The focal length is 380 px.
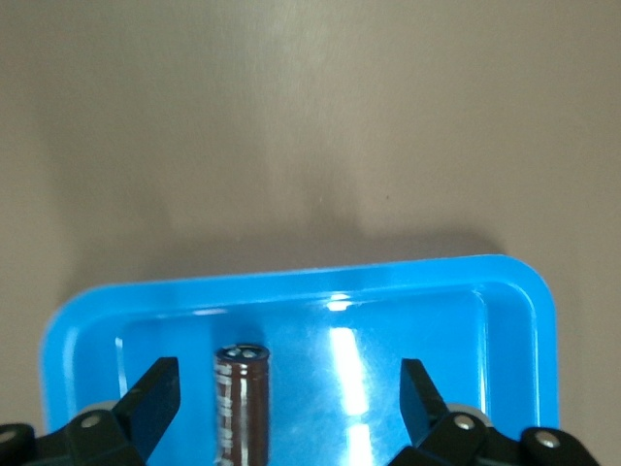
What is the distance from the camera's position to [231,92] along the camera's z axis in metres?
0.21

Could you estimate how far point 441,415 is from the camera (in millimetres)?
113

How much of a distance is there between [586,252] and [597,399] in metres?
0.10

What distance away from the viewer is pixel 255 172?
0.21 m

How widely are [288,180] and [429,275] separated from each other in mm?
93

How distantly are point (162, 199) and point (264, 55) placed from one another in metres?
0.10

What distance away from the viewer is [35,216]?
0.20 meters

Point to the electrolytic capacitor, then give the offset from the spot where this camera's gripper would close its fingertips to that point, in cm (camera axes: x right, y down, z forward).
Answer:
(241, 402), offset (-2.6, 2.2, 2.6)

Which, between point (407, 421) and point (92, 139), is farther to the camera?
point (92, 139)

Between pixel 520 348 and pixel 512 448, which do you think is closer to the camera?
pixel 512 448

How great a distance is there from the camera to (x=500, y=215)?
22.9cm

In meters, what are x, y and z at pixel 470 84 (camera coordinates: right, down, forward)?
(0.093, -0.091, 0.223)

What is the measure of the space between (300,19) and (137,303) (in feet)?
0.58

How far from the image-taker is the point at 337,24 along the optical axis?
0.701ft

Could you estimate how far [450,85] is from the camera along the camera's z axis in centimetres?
22.2

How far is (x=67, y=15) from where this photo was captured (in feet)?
0.66

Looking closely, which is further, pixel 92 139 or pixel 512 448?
pixel 92 139

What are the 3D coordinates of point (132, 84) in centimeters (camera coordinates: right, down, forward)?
(-9.9, -8.3, 20.5)
